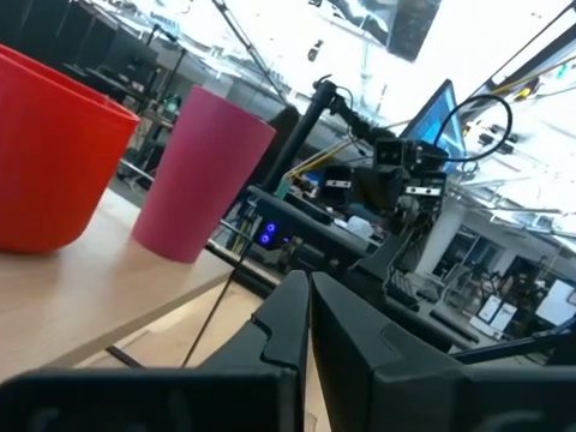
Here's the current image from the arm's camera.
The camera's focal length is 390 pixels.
closer to camera (point (325, 64) vs point (165, 222)): point (165, 222)
point (324, 364) depth (mm): 87
point (430, 172) range from camera (mm): 546
point (177, 240) or point (61, 141) farther away: point (177, 240)
point (339, 114) z distance from camera (mm): 1353
spatial distance point (339, 114) to point (61, 141) (mm): 1238
d(point (177, 240), point (430, 172)) (mm): 379
